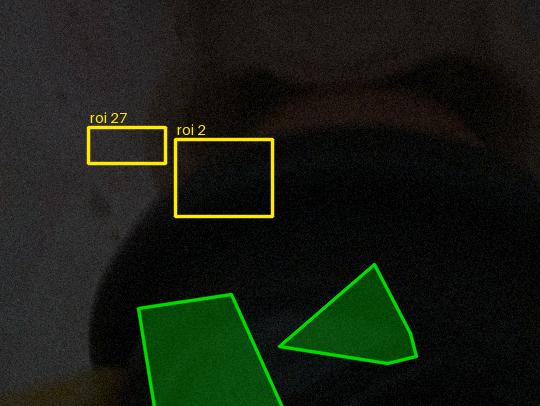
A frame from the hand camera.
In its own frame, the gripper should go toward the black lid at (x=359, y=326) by 0.1 cm right and 2.7 cm up.
